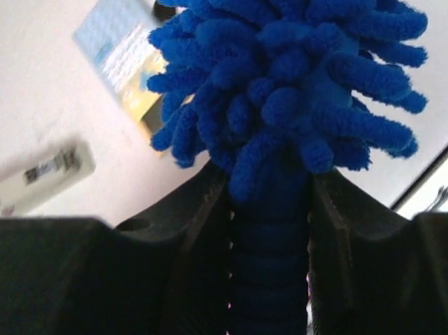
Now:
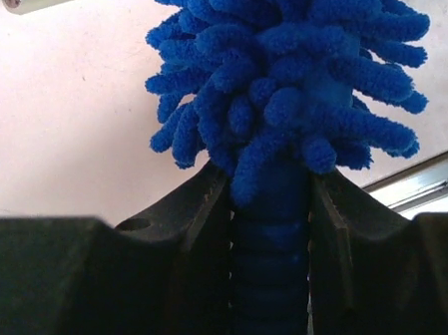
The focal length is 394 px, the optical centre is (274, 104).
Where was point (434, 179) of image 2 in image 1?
hidden
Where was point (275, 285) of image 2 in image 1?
on the gripper
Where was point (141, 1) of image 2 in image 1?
[111, 179]
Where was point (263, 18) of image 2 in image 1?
moved
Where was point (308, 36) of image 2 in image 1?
moved
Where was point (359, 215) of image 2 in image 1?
on the gripper
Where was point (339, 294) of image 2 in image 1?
on the gripper
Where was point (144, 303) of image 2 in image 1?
on the gripper
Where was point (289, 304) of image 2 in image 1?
on the gripper
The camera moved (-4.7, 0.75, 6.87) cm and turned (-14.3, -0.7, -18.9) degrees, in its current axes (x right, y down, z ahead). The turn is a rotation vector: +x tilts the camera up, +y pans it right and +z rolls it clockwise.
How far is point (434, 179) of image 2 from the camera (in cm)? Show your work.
Match in image 1: hidden, so can't triangulate
Depth ≈ 23.4 cm
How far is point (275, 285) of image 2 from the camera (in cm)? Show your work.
Match in image 1: it moves with the camera, so can't triangulate
Depth ≈ 11.2 cm
